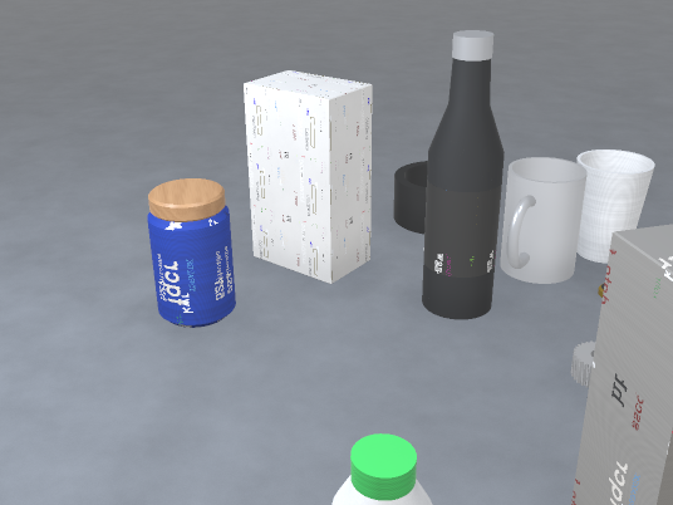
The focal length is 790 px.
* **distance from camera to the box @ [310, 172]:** 692 mm
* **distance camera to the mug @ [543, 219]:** 698 mm
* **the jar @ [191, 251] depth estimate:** 623 mm
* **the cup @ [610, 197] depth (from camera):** 725 mm
